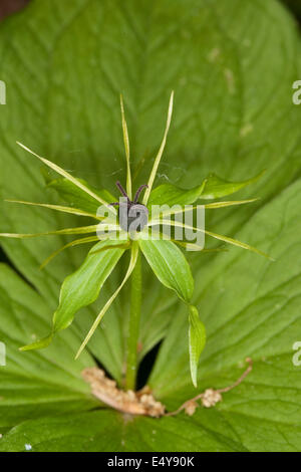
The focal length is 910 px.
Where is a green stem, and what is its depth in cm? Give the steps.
Position in the image: (133, 324)
Endpoints: (129, 389), (138, 253)
Span in the image = sqrt((138 - 129)^2 + (389 - 253)^2) = 136 px
Physical span: about 3.6 cm
Depth = focal length * physical span / span in the image = 910 * 3.6 / 136 = 24.1 cm
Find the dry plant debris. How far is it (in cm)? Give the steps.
Position in the image: (146, 398)
Endpoints: (92, 392), (239, 384)
Span in the image = sqrt((239 - 92)^2 + (392 - 384)^2) = 147 px
Physical span: about 4.3 cm
Depth = focal length * physical span / span in the image = 910 * 4.3 / 147 = 26.6 cm
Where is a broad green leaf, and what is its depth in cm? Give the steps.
Position in the image: (82, 286)
Endpoints: (28, 349), (117, 240)
Span in the image = sqrt((117 - 28)^2 + (349 - 240)^2) = 141 px
Physical span: about 3.4 cm
Depth = focal length * physical span / span in the image = 910 * 3.4 / 141 = 21.9 cm
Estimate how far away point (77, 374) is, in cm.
27.4
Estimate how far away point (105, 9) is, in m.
0.314
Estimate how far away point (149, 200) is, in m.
0.228
